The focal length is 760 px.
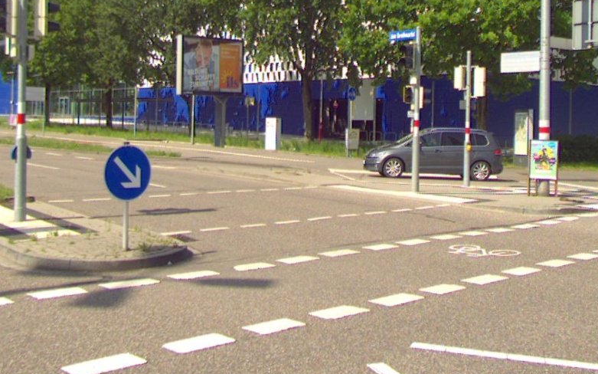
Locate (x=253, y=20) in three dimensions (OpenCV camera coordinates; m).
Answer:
(-2.52, -8.90, 41.55)

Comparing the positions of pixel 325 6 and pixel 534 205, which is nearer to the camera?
pixel 534 205

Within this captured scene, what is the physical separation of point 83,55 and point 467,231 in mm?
51055

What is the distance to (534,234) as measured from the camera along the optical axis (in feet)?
35.9

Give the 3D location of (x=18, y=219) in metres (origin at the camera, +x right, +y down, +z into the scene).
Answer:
(-3.99, 0.45, 10.70)

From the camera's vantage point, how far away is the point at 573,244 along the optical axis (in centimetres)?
1001

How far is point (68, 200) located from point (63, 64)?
46060 mm

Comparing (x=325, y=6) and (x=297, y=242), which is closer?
(x=297, y=242)

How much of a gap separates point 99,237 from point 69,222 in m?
2.04

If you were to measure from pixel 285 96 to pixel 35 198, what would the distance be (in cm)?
5080

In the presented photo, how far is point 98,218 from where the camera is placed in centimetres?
1146

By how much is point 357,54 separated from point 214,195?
79.9ft

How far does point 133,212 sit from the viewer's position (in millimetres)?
12051

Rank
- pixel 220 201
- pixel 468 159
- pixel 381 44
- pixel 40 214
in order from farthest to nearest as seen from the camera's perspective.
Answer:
pixel 381 44 > pixel 468 159 > pixel 220 201 > pixel 40 214

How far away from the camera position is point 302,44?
124 ft

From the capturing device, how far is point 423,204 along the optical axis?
14355 mm

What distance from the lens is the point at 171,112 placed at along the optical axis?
75366 millimetres

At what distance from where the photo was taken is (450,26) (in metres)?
31.2

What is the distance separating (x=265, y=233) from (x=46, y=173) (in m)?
10.3

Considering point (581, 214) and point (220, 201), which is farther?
point (220, 201)

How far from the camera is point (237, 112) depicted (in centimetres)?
6780

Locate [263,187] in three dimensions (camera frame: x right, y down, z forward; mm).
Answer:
(-813, 5, 16870)

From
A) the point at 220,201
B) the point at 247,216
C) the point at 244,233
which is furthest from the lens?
the point at 220,201
